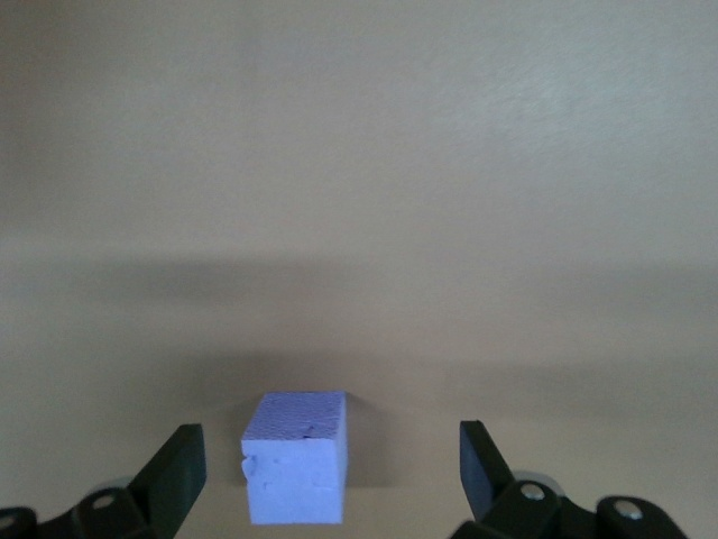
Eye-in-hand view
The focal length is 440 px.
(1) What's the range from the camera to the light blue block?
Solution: 25.4 cm
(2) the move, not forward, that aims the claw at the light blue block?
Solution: left: 2.7 cm and down: 4.7 cm
